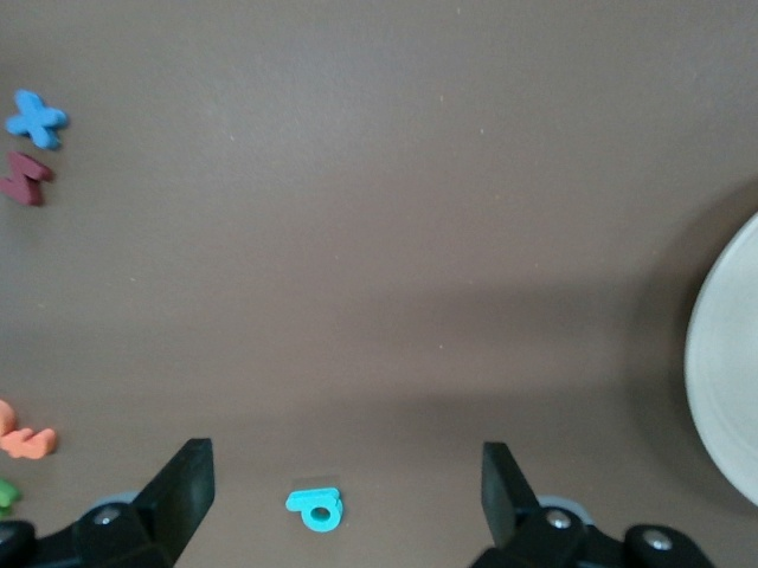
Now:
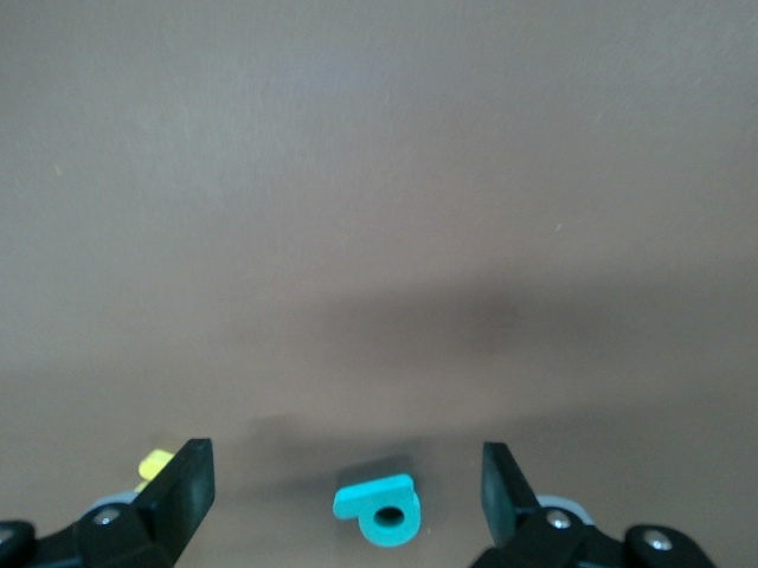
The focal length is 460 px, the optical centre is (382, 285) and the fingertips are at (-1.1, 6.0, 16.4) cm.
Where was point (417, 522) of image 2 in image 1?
[338, 518]
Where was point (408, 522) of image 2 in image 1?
[332, 518]
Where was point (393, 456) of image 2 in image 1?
[327, 474]
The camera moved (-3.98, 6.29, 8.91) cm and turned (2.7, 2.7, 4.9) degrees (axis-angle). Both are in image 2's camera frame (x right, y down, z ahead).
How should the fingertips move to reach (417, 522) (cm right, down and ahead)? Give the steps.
Match in image 1: (338, 518)
Lens distortion: small
With the camera's turn undone = (338, 518) rotated by (-2.7, -2.7, -4.9) degrees = (336, 551)
Parallax in x = 336 - 417 = -81 px
Pixels from centre = 336 - 382 = -46 px
Depth = (focal length · move right - pixels from centre · move ahead) / parallax = (460 · (-3.98) - (-46) · 8.91) / (-81) = (-1830.8 - (-409.86)) / (-81) = -1420.94 / (-81) = 17.5 cm
Right of the camera = (x - centre x) · depth / focal length = (417 - 382) · 17.5 / 460 = 1.3 cm
Down from the camera = (y - centre y) · depth / focal length = (522 - 285) · 17.5 / 460 = 9.0 cm
From the fingertips = (right, down, depth) - fingertips = (1.3, 9.0, 17.5) - (-1.1, 6.0, 16.4) = (2.4, 3.0, 1.1) cm
Would closing now pinch that exact spot? no
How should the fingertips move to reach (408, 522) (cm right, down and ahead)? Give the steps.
Match in image 1: (332, 518)
Lens distortion: small
With the camera's turn undone = (332, 518) rotated by (-2.7, -2.7, -4.9) degrees = (330, 552)
Parallax in x = 330 - 408 = -78 px
Pixels from centre = 330 - 382 = -52 px
Depth = (focal length · move right - pixels from centre · move ahead) / parallax = (460 · (-3.98) - (-52) · 8.91) / (-78) = (-1830.8 - (-463.32)) / (-78) = -1367.48 / (-78) = 17.5 cm
Right of the camera = (x - centre x) · depth / focal length = (408 - 382) · 17.5 / 460 = 1.0 cm
Down from the camera = (y - centre y) · depth / focal length = (522 - 285) · 17.5 / 460 = 9.0 cm
From the fingertips = (right, down, depth) - fingertips = (1.0, 9.0, 17.5) - (-1.1, 6.0, 16.4) = (2.1, 3.0, 1.1) cm
Would closing now pinch that exact spot? no
